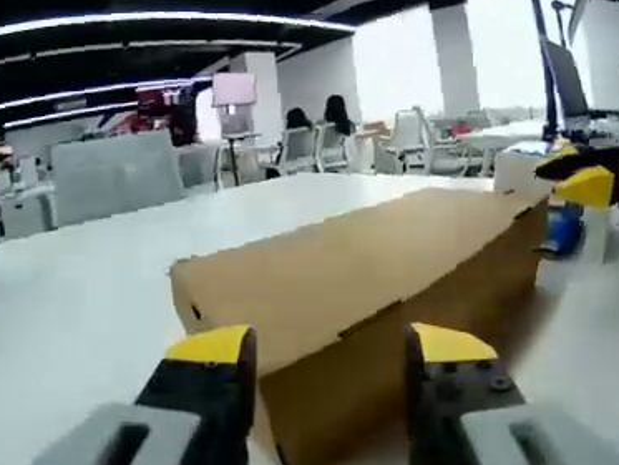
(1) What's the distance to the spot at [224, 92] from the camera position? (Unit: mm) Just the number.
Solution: 3512
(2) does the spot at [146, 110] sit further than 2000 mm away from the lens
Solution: Yep
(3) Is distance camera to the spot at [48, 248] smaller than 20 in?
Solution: Nope
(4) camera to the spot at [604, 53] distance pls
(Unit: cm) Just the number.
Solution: 263.9
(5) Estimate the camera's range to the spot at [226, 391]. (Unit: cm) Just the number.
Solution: 7.9
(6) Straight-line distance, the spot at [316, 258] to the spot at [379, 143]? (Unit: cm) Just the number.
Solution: 423.1
